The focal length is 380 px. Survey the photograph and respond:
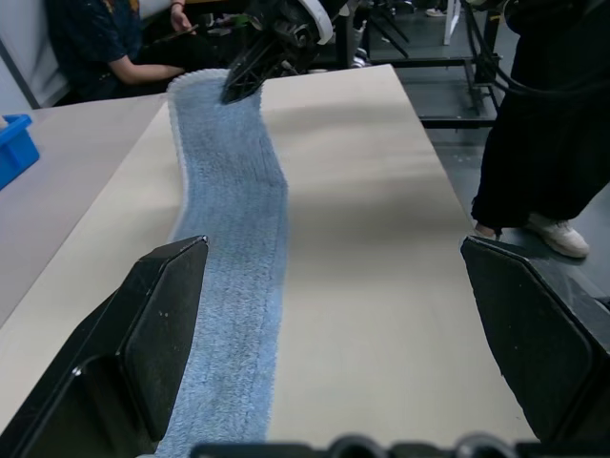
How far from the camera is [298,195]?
0.379 m

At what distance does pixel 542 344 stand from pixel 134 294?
76 mm

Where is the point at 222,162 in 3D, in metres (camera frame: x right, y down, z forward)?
(-0.085, -0.072, 0.393)

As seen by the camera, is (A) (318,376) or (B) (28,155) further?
(B) (28,155)

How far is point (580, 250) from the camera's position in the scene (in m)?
1.095

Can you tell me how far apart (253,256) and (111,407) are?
258 millimetres

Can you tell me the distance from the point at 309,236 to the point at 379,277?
7.6 cm

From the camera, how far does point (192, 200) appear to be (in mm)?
383

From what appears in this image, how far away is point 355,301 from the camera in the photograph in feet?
0.895

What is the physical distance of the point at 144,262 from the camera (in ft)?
0.251

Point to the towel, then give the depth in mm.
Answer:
[233,248], 327 mm

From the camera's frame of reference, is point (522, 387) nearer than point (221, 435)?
Yes

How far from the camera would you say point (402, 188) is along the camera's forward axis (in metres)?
0.375

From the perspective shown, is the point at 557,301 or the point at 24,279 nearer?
the point at 557,301

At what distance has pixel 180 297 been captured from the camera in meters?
0.080

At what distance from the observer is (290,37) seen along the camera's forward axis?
305 millimetres

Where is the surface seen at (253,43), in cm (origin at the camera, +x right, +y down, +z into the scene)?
(-4.5, -16.7, 33.1)

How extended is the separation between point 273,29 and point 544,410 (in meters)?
0.315
